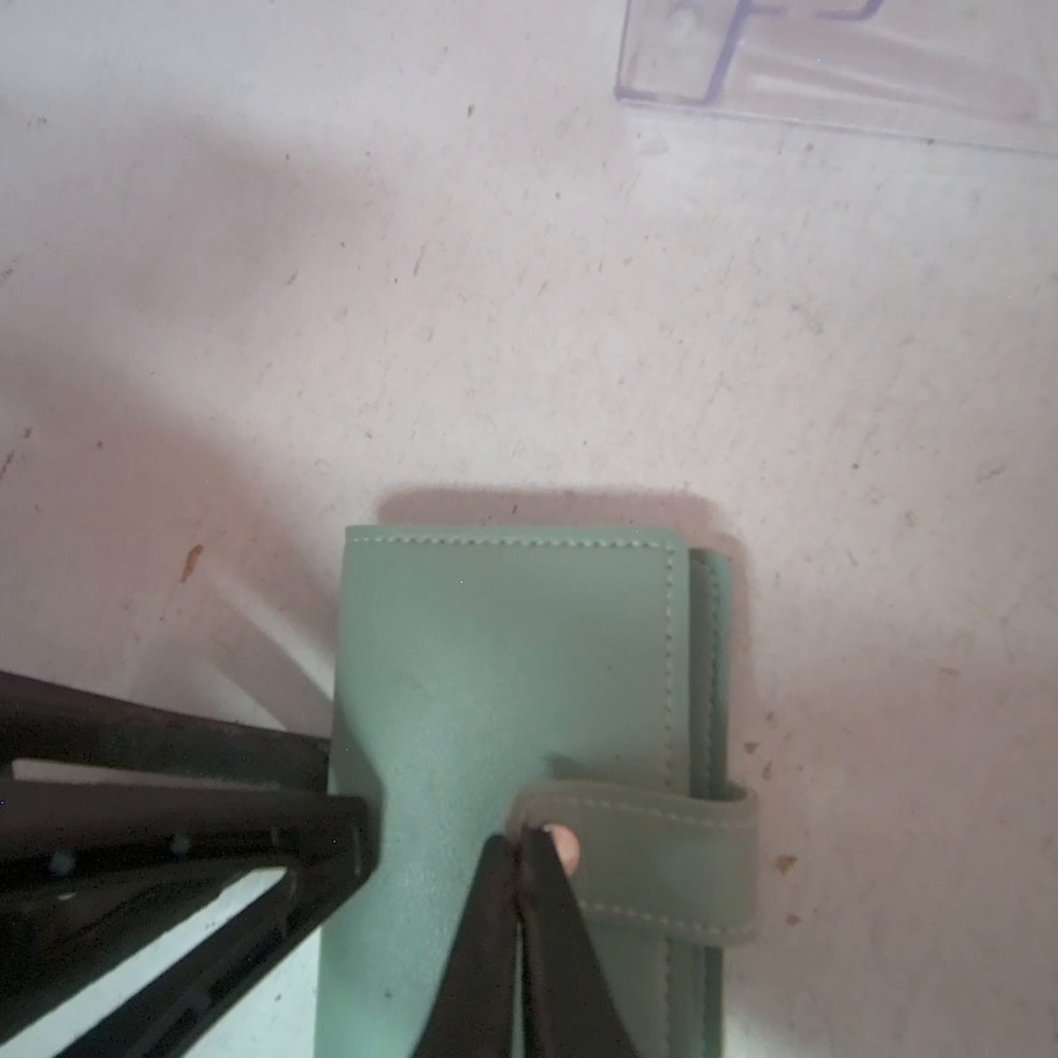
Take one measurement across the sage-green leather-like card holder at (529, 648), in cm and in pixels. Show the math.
Physical span ≈ 8.0 cm
Edge pixels: (336, 791), (752, 796)
Apparent span = √((752 − 336)² + (796 − 791)²) = 416 px
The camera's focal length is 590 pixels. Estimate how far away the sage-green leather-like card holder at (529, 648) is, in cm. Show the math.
Distance from the camera = focal length × physical span ÷ apparent span = 590 × 8.0 ÷ 416 = 11.3 cm
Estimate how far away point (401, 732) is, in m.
0.113
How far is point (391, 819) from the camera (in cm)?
11.2
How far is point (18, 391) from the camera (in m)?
0.167
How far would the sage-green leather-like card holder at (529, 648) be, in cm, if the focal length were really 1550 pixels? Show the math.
Distance from the camera = focal length × physical span ÷ apparent span = 1550 × 8.0 ÷ 416 = 29.8 cm
